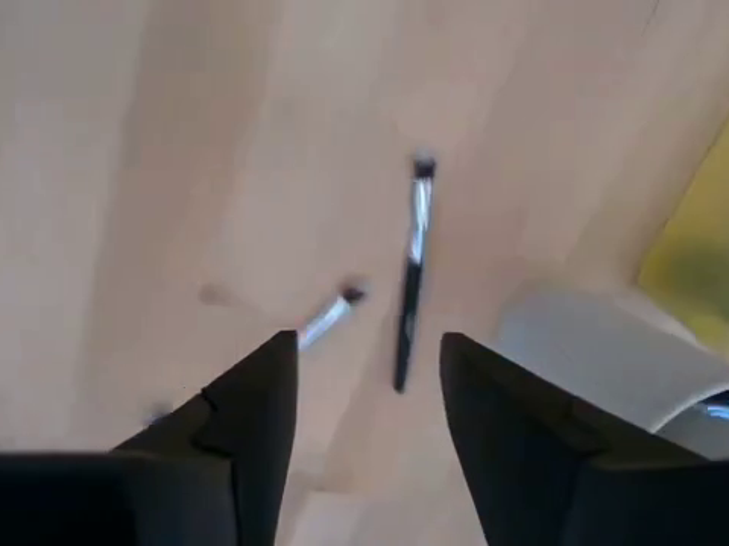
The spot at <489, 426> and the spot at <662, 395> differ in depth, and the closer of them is the spot at <489, 426>.
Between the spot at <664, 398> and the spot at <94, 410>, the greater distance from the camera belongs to the spot at <94, 410>.
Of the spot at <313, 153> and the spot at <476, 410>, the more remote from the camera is the spot at <313, 153>.
